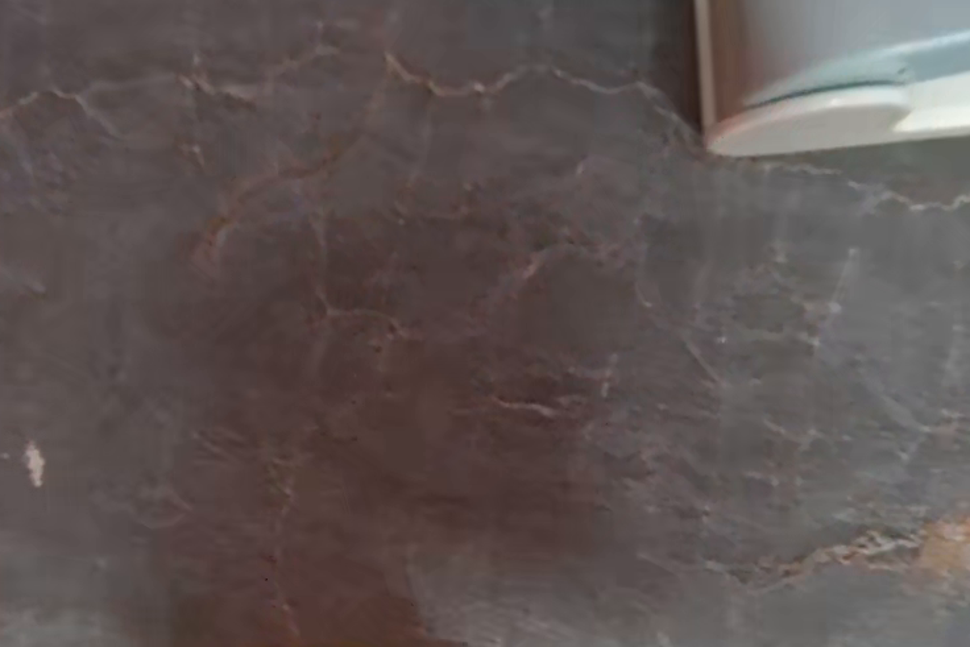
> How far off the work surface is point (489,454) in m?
0.000
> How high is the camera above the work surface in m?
0.130
